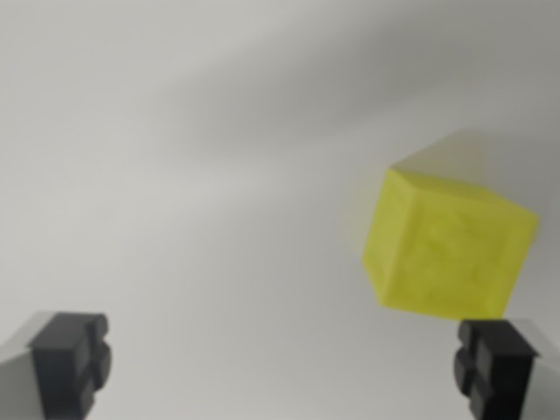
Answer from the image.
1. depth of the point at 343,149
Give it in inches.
8.9
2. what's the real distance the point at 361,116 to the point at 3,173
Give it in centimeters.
18.6
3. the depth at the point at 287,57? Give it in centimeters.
21.3
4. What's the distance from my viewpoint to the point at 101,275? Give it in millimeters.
247
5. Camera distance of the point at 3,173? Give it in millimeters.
232
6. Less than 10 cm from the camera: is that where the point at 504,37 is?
nope
